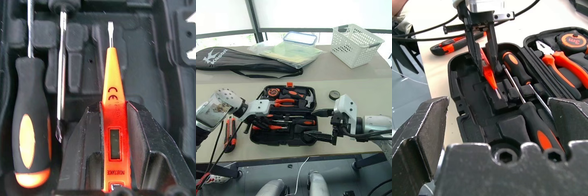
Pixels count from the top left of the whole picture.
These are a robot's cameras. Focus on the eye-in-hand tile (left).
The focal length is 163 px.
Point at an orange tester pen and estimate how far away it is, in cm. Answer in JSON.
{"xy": [112, 119], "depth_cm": 9.3}
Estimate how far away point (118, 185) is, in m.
0.090
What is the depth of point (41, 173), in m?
0.099
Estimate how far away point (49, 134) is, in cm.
10.7
